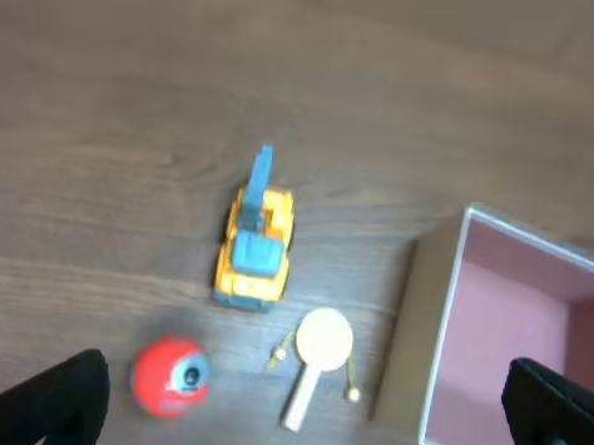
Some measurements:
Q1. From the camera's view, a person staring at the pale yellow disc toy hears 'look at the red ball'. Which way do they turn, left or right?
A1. left

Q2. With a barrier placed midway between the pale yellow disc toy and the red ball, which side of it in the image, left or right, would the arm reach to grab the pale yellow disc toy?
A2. right

